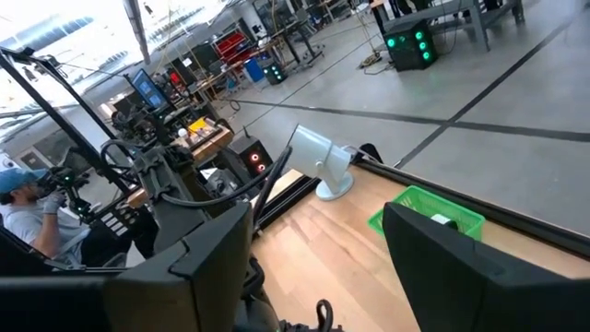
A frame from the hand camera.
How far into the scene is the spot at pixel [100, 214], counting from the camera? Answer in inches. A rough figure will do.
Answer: That's 73 in.
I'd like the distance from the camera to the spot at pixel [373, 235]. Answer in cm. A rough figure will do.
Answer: The depth is 57 cm.
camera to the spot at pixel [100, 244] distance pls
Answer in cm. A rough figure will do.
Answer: The camera is 189 cm from the spot at pixel [100, 244].
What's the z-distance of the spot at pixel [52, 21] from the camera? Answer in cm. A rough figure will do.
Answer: I'd estimate 383 cm.
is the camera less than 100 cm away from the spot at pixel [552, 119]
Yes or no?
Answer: No
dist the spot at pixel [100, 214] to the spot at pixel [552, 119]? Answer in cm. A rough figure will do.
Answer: Close to 279 cm.
